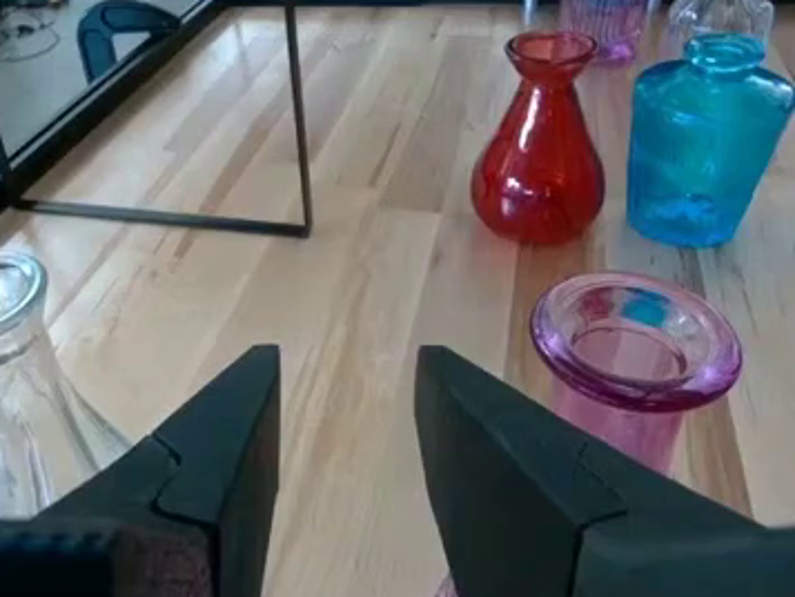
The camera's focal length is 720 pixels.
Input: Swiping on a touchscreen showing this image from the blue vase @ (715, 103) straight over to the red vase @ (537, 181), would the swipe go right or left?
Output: left
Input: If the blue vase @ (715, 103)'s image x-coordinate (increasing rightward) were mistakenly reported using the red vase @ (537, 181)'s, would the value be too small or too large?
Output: too small
